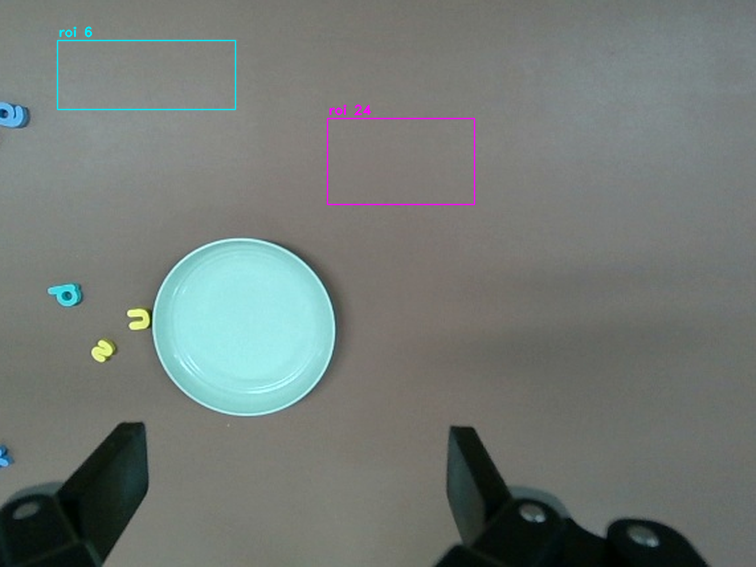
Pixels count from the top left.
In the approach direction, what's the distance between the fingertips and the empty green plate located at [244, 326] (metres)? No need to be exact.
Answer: 0.40 meters
